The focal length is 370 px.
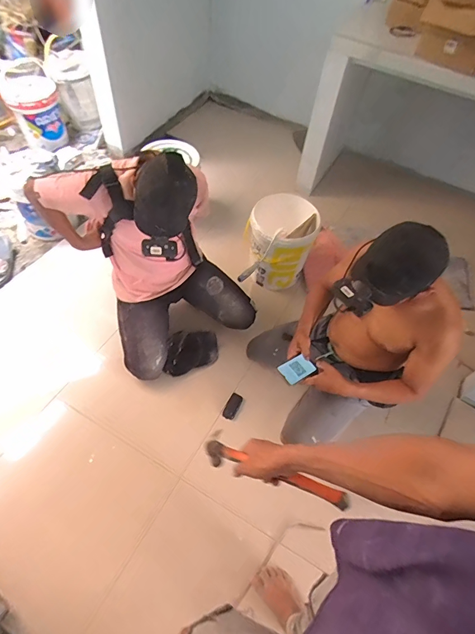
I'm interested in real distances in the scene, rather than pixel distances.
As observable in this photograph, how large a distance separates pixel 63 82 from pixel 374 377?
2489 millimetres

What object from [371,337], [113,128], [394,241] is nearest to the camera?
[394,241]

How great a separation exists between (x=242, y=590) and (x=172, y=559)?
25.1cm

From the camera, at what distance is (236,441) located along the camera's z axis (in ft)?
4.803

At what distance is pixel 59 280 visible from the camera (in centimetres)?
198.3

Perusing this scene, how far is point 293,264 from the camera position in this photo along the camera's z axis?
166.2 centimetres

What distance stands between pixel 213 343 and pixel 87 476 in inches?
27.85

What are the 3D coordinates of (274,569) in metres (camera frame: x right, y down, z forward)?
(0.119, 0.811, 1.200)

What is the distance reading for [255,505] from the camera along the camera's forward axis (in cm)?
130.4

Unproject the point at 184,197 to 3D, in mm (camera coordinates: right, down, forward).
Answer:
(-147, -333, 1041)

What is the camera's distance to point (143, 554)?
125.6 cm

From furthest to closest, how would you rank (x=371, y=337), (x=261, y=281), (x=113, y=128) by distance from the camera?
(x=113, y=128), (x=261, y=281), (x=371, y=337)

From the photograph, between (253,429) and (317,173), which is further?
(317,173)

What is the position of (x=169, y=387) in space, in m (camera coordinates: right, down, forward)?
(-0.288, 0.295, 1.573)

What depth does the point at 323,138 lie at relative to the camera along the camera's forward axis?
2.116 meters

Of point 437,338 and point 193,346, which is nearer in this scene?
point 437,338

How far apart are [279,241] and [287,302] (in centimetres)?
40.0

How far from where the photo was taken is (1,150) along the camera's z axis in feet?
7.558

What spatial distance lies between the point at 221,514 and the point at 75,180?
1186 millimetres

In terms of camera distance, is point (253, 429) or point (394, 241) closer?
point (394, 241)

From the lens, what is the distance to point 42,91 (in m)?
2.190

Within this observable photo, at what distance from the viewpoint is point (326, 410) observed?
1.237m

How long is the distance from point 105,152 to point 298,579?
2.498m
